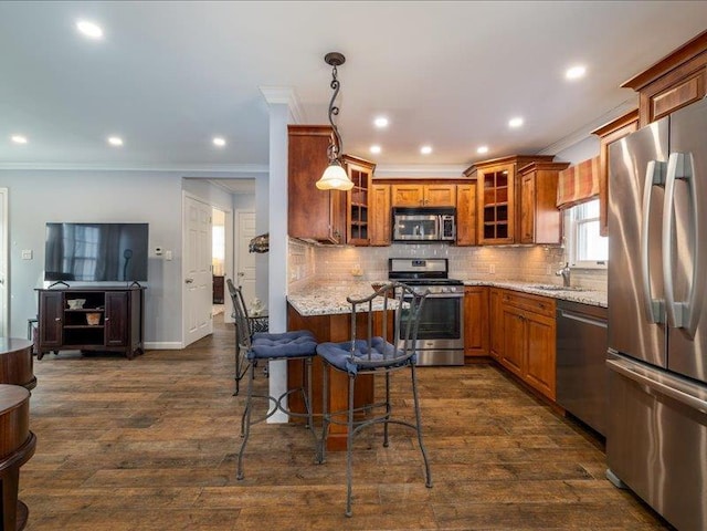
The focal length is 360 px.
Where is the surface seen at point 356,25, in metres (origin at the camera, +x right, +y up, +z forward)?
(0.02, 1.33, 2.03)

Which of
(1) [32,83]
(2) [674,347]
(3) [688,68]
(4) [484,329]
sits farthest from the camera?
(4) [484,329]

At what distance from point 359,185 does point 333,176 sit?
220 cm

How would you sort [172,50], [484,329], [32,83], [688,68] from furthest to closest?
1. [484,329]
2. [32,83]
3. [172,50]
4. [688,68]

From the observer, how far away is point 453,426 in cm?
268

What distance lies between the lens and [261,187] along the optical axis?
5.14 meters

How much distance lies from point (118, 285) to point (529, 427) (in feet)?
16.7

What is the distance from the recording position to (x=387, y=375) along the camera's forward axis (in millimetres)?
2188

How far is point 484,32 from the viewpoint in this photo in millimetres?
2088

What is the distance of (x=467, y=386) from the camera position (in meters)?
3.54

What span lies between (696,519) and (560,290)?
6.90ft

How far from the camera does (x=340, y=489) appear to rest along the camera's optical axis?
1.95 meters

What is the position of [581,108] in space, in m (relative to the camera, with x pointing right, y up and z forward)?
(2.00, 1.37, 3.18)

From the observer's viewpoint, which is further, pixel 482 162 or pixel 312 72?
pixel 482 162

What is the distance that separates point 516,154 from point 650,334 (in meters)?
3.34

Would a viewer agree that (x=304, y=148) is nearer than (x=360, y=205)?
Yes

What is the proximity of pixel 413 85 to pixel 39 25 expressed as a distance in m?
2.33

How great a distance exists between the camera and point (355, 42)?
85.8 inches

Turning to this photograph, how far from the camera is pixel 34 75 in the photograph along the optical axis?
8.56 feet

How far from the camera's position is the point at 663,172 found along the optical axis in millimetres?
1604

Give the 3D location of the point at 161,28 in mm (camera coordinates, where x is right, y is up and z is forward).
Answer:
(-1095, 1354, 2074)

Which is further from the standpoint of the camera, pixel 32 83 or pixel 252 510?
pixel 32 83

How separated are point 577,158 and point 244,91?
3.40 metres
